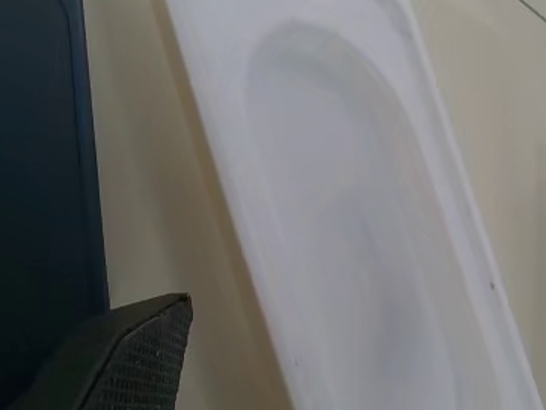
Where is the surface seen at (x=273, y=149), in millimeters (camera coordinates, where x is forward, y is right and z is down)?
(150, 1, -13)

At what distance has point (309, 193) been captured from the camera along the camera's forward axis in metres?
0.154

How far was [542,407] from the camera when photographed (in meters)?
0.177

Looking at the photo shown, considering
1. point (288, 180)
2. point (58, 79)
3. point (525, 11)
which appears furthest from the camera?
point (525, 11)

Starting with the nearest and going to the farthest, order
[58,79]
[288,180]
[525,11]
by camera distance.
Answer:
1. [58,79]
2. [288,180]
3. [525,11]

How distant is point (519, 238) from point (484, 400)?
7.8 centimetres

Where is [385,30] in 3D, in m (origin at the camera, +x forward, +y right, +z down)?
(0.189, 0.036, -0.055)

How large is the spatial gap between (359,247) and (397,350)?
0.098 ft

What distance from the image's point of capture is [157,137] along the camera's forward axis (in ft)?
0.437

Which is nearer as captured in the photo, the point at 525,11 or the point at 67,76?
the point at 67,76

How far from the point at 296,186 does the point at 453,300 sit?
0.061m

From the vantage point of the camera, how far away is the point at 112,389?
69 mm

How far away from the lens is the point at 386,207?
170 millimetres

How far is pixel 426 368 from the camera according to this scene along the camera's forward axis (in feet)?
0.528

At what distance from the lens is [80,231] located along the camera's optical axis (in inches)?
4.11

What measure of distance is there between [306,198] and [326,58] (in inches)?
1.73

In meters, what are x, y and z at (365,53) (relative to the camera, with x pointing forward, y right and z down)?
(0.178, 0.028, -0.045)

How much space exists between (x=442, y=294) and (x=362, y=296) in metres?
0.031

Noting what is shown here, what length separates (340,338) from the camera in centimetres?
14.4

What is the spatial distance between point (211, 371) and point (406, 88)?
111 mm

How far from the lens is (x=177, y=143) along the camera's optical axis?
0.136m

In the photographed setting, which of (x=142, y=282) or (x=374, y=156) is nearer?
(x=142, y=282)

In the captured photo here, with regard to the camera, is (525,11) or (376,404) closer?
(376,404)
